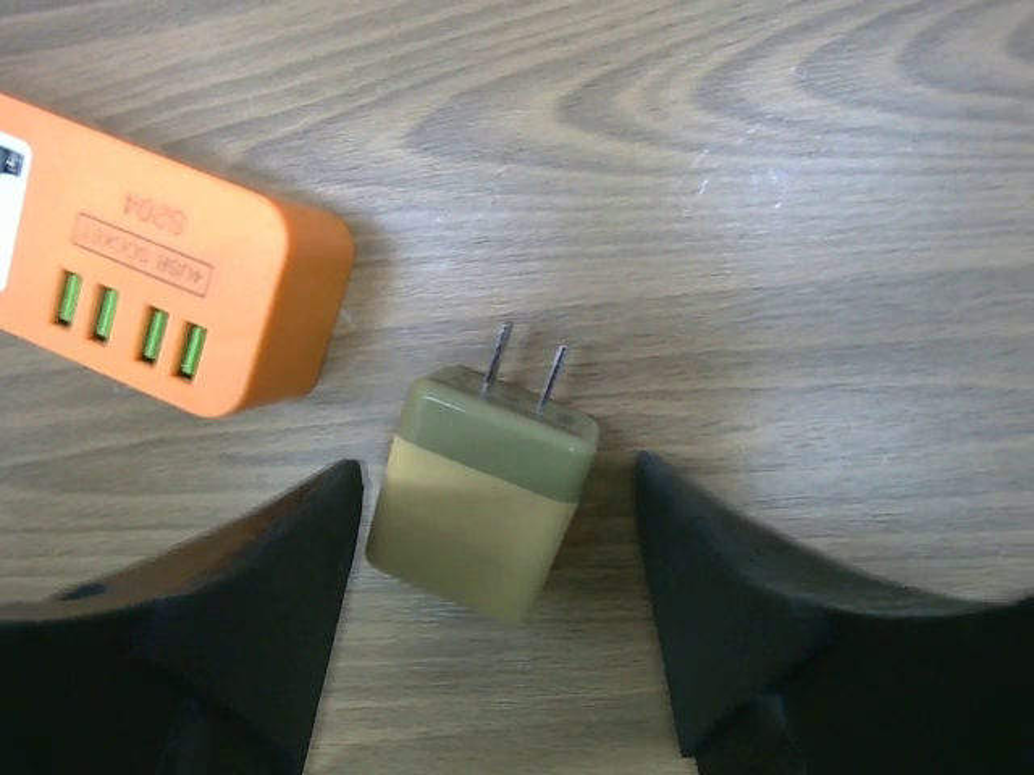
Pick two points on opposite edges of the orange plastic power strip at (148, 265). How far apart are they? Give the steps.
Physical size: about 4.8 cm
Endpoints: (108, 375), (184, 167)
Size in the image = sqrt((184 - 108)^2 + (375 - 167)^2) = 221 px
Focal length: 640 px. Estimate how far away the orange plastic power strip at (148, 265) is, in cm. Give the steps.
Depth = focal length * physical size / size in the image = 640 * 4.8 / 221 = 13.9 cm
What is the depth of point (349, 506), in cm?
13.7
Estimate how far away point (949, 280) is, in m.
0.133
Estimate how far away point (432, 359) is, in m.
0.155
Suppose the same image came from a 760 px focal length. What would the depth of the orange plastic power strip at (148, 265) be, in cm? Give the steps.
Depth = focal length * physical size / size in the image = 760 * 4.8 / 221 = 16.5 cm
